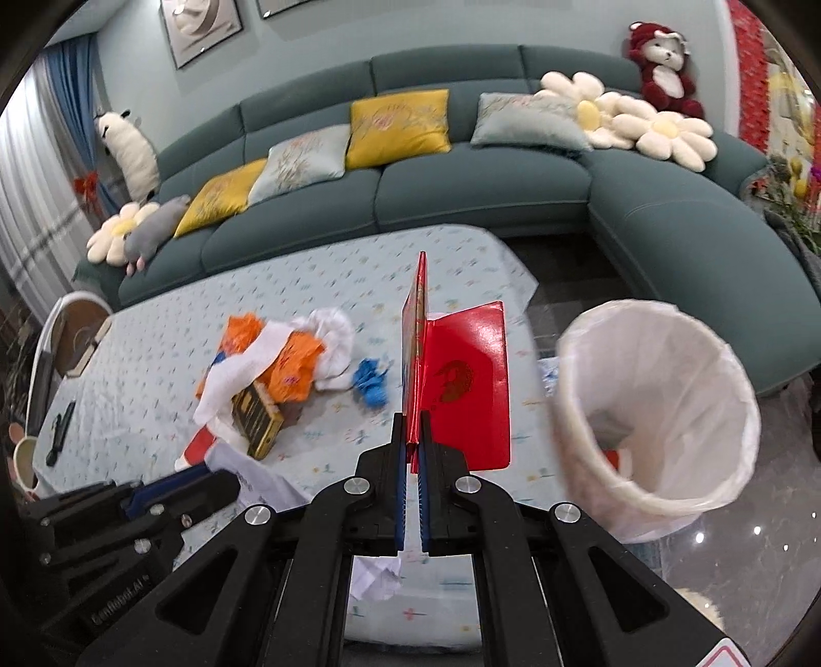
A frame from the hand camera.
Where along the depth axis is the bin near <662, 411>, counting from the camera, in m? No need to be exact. 0.34 metres
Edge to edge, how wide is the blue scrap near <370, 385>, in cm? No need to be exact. 4 centimetres
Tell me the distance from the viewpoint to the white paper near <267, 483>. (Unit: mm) 134 millimetres
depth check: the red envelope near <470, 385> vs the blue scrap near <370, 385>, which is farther The blue scrap
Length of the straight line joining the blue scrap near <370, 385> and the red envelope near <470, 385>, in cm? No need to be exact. 17 centimetres
